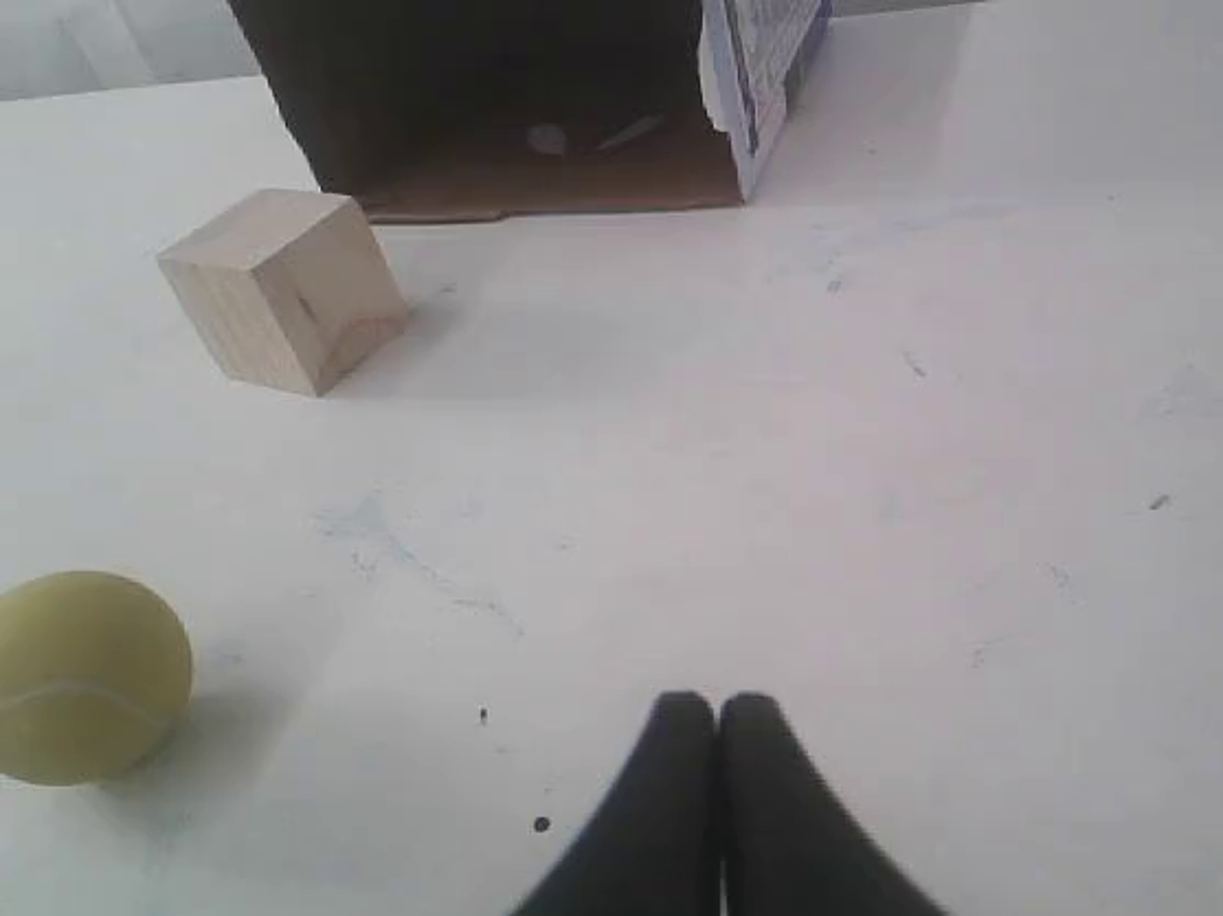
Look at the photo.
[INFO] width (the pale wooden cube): 3.4 inches.
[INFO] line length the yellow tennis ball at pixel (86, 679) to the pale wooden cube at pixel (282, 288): 7.9 inches.
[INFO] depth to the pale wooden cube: 17.2 inches.
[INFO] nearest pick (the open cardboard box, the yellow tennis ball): The yellow tennis ball.
